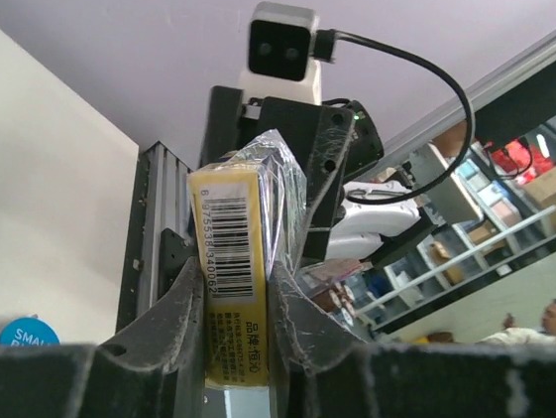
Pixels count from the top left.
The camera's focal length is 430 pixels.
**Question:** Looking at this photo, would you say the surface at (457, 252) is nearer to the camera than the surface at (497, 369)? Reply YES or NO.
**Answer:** NO

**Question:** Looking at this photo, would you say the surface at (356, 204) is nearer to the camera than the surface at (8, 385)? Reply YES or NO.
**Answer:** NO

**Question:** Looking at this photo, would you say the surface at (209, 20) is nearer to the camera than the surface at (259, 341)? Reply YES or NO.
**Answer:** NO

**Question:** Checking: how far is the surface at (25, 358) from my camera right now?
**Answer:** about 32 millimetres

